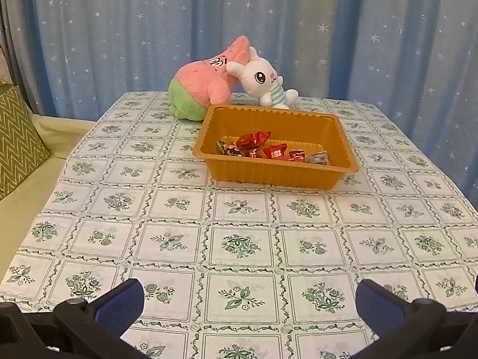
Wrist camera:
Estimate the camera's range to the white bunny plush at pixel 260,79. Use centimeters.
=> 72.0 centimeters
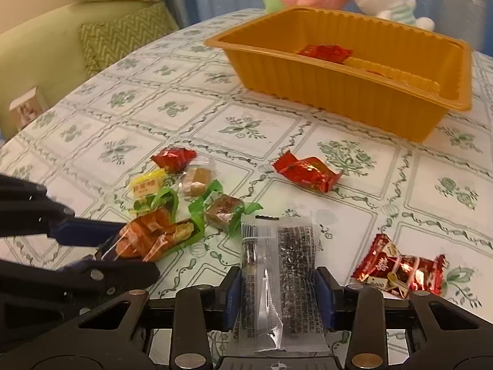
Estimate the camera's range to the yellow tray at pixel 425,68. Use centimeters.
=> 34.2 centimeters
